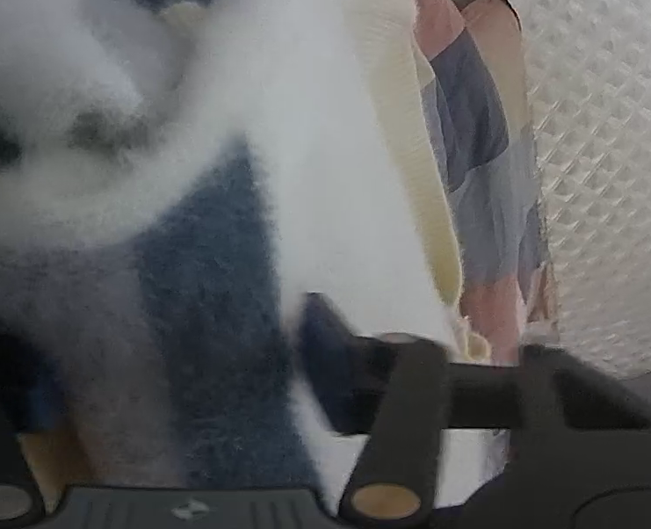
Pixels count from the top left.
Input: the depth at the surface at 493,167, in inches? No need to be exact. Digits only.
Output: 36
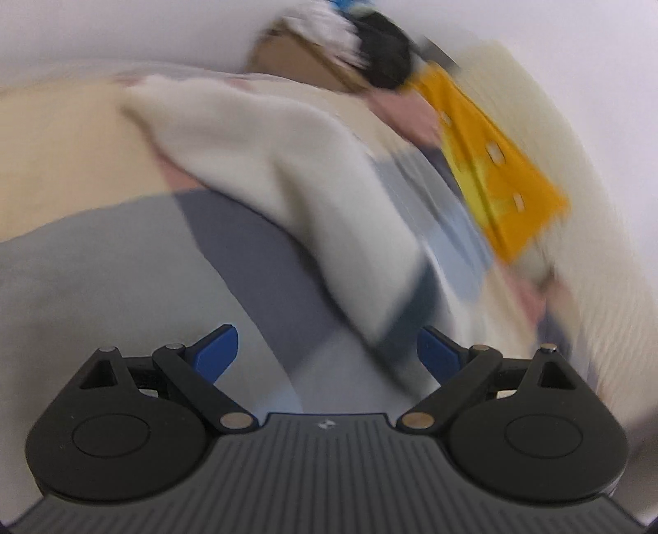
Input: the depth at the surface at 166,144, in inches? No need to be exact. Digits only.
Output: 9
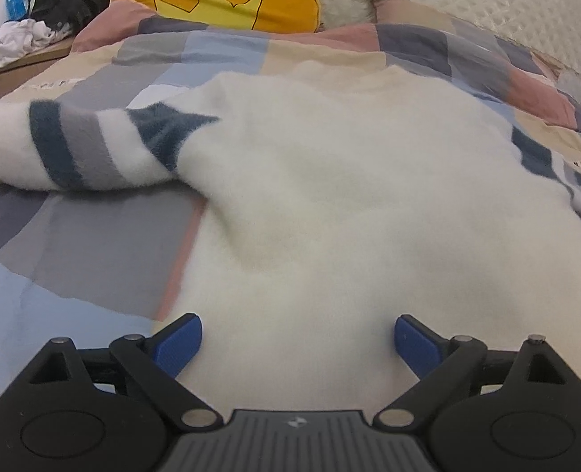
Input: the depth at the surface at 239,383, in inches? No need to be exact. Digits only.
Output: 6
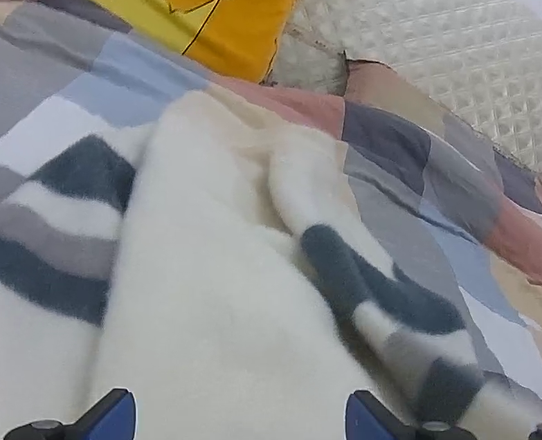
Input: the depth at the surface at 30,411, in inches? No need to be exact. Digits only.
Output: 9
